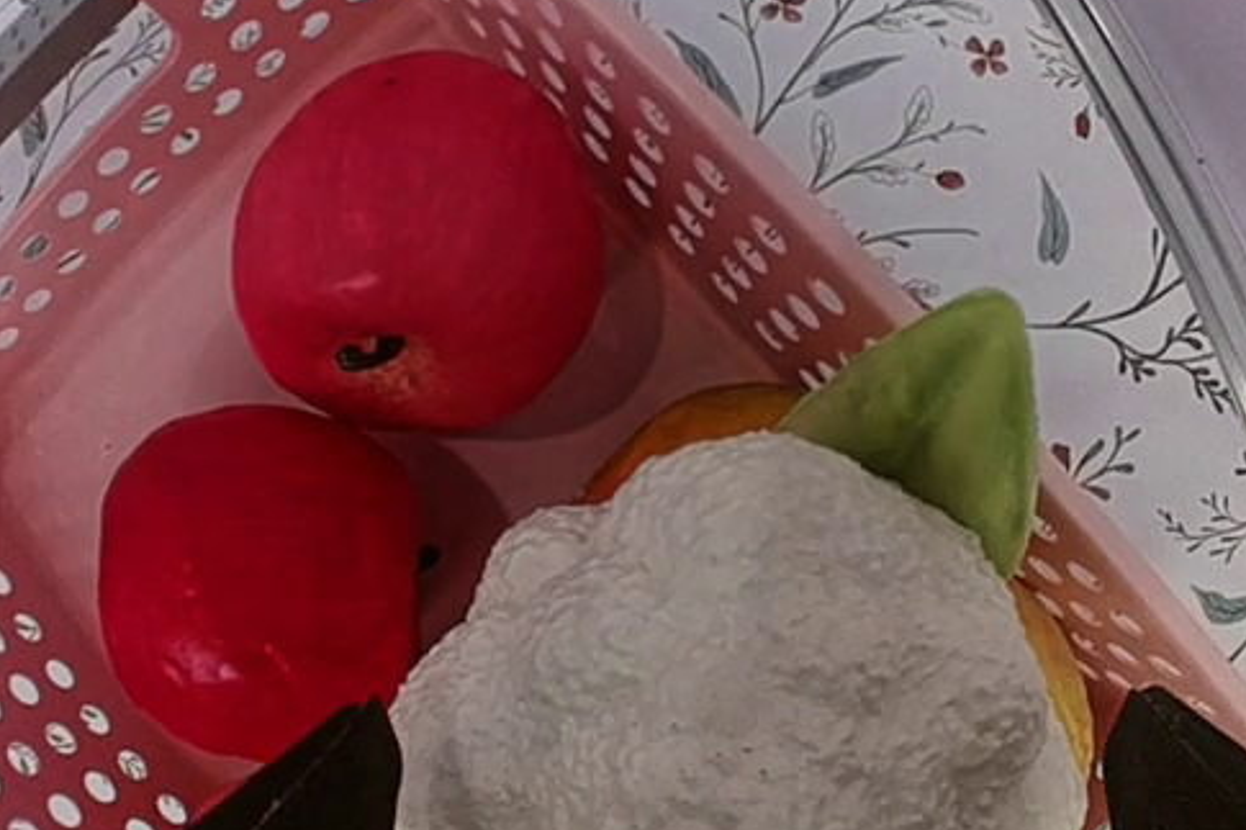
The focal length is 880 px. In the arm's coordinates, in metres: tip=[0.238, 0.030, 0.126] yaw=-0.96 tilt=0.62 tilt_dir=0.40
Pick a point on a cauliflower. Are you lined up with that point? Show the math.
Cauliflower: at (738, 700)
Where the gripper would land if lowered vertically: (751, 754)
Offset right in the image ≈ -0.001 m
Offset up in the image ≈ 0.007 m
Image right, in the arm's axes = (cos(yaw), sin(yaw)) = (cos(-0.96), sin(-0.96)) = (0.574, -0.819)
Image up, in the arm's axes = (-sin(yaw), cos(yaw)) = (0.819, 0.574)
Move = offset right × image right + offset up × image up = -0.001 × (0.574, -0.819) + 0.007 × (0.819, 0.574) = (0.005, 0.005) m
New position = tip + move = (0.238, 0.030) + (0.005, 0.005) = (0.243, 0.035) m
Length of the move = √(0.005² + 0.005²) = 0.007 m
Lined up (within 0.02 m)? 0.007 < 0.02, so yes
